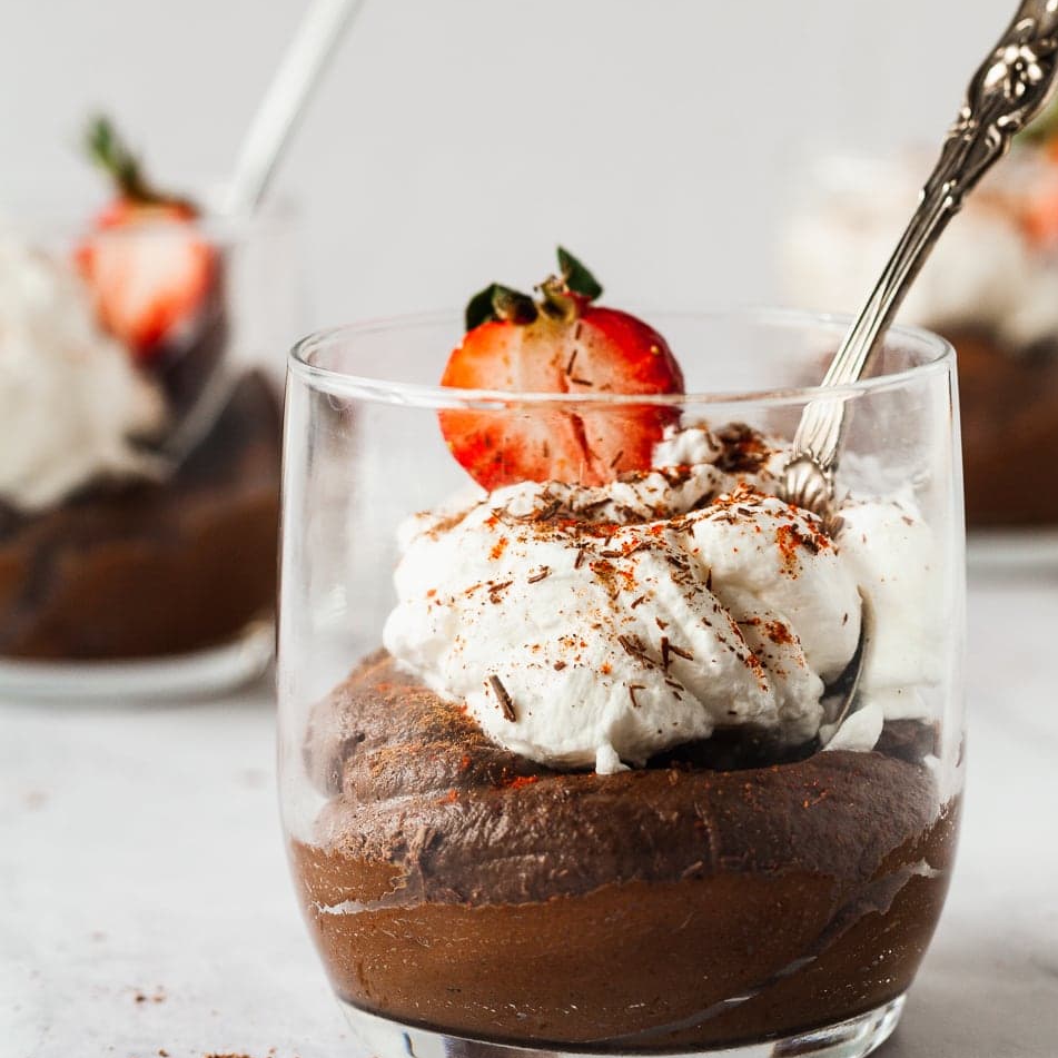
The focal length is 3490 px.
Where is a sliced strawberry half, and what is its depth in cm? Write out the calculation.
Location: (557, 368)
Edge pixels: (443, 386), (681, 373)
Apparent size = sqrt((681 - 443)^2 + (386 - 373)^2) = 238 px
Actual size ≈ 2.8 cm
Depth = focal length * actual size / apparent size = 3490 * 2.8 / 238 = 41.1 cm
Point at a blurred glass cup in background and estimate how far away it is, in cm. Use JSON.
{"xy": [1017, 333], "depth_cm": 63.7}
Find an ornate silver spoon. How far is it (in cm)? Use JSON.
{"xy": [1021, 68], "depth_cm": 43.3}
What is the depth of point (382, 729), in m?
0.398
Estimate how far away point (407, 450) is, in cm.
40.3
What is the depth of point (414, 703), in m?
0.398
